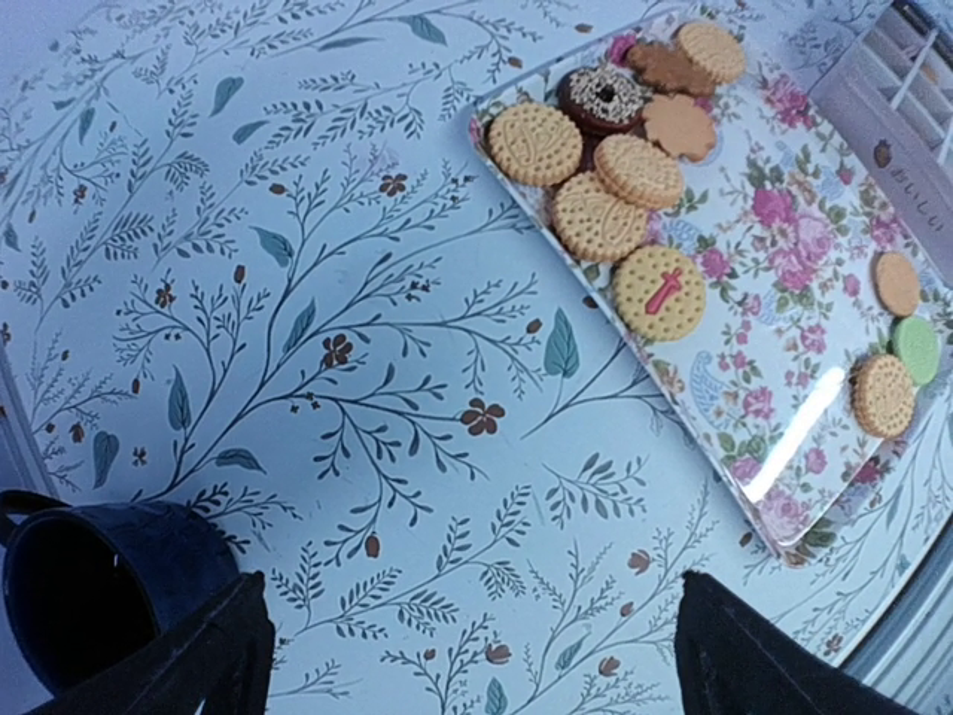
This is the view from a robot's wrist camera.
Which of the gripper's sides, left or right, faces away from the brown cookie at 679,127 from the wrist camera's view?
left

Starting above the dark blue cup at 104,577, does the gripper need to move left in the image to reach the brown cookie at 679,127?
no

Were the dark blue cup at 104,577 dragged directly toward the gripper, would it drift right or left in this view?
right

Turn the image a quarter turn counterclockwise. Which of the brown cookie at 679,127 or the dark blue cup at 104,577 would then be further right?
the dark blue cup

